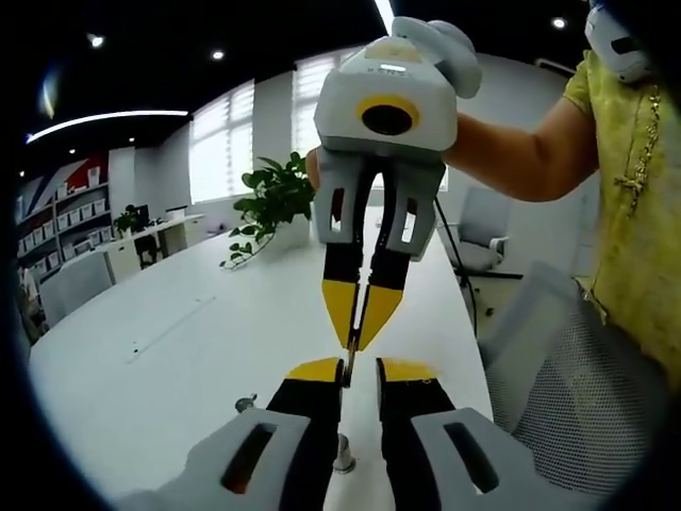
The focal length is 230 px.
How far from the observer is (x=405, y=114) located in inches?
3.08

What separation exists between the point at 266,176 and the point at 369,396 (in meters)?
0.75

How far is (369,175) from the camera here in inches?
5.55

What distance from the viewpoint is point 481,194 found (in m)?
1.59

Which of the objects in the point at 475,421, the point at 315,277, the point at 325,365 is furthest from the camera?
the point at 315,277

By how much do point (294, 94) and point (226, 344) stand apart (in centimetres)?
283.7

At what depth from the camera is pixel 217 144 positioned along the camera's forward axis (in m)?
2.68

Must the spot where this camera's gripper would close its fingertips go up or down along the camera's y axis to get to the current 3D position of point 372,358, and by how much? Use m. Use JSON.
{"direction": "down", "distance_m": 0.084}

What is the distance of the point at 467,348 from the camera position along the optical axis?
0.30 metres

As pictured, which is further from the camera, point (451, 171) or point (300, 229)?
point (451, 171)

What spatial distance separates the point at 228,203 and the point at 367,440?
11.322ft

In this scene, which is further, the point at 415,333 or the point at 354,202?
the point at 415,333

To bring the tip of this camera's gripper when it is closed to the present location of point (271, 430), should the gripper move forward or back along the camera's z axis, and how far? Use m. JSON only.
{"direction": "back", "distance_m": 0.064}

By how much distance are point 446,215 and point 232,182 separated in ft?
9.49

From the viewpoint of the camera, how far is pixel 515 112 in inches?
58.46

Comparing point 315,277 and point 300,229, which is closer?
point 315,277

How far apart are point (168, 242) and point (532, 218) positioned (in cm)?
474.3

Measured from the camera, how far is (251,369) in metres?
0.27

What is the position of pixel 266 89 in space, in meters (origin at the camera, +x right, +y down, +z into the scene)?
(-1.177, -2.230, 2.157)

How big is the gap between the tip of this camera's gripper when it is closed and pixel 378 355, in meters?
0.21

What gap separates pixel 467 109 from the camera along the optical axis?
1.66 meters

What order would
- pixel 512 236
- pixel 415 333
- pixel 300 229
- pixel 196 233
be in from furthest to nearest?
pixel 196 233 > pixel 512 236 > pixel 300 229 > pixel 415 333

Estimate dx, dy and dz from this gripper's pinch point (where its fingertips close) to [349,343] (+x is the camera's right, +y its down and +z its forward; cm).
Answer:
(-0.8, -0.5, 2.2)

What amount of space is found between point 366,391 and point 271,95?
10.394ft

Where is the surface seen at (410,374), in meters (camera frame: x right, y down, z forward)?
(0.023, 0.049, 0.085)

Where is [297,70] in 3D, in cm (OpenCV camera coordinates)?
(-73.3, -236.1, 200.0)

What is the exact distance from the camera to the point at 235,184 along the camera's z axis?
2794mm
